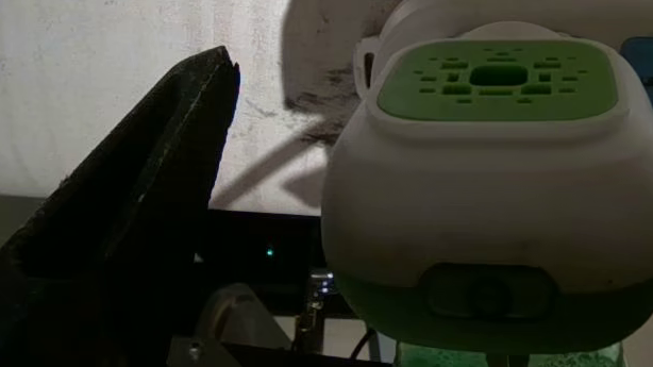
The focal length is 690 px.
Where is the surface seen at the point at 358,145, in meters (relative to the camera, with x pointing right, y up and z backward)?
(0.004, 0.005, -0.088)

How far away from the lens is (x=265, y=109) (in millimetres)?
231

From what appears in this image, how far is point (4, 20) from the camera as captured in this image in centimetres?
24.5

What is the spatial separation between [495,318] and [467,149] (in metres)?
0.021

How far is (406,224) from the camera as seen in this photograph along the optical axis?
83 millimetres

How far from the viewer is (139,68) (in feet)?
0.783

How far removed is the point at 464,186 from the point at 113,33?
184 mm

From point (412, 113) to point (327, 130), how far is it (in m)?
0.138

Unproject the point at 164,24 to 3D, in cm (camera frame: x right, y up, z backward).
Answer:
(-5.2, 5.2, -22.9)

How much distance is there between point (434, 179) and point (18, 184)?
0.772ft

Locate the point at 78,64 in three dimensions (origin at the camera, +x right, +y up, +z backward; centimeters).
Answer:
(-8.3, 4.1, -24.6)

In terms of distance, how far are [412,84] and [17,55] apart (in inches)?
7.77

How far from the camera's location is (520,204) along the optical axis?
7.9cm

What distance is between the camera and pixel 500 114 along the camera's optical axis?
0.282 feet

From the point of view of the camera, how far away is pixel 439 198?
0.082 metres

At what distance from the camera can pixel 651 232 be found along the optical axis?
0.077 m

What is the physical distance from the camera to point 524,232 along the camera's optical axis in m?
0.079
